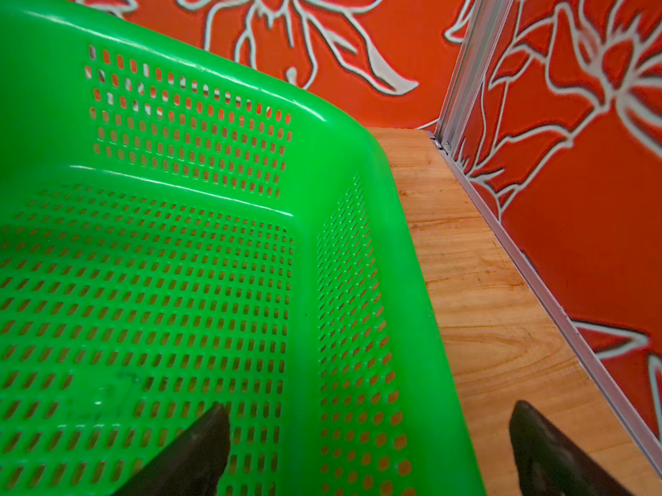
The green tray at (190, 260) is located 17 cm from the end effector's fingertips.
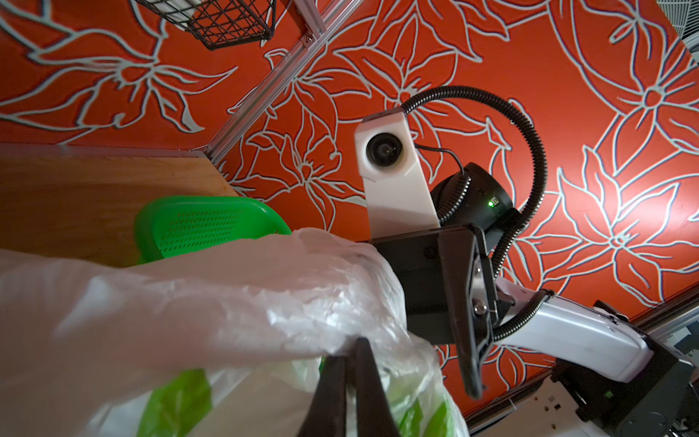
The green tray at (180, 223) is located 34 cm from the end effector's fingertips.
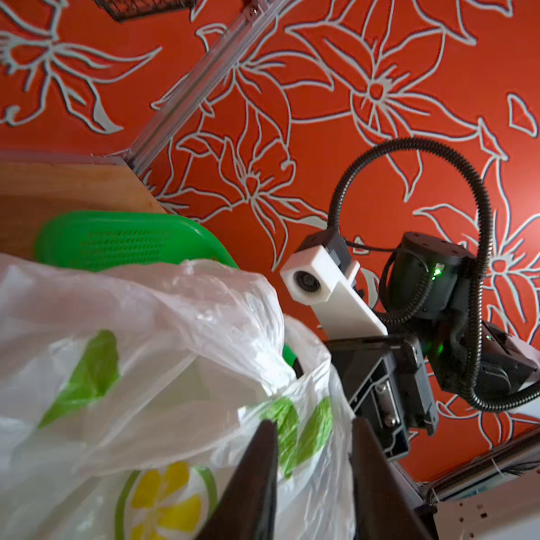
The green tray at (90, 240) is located 35 cm from the end effector's fingertips.
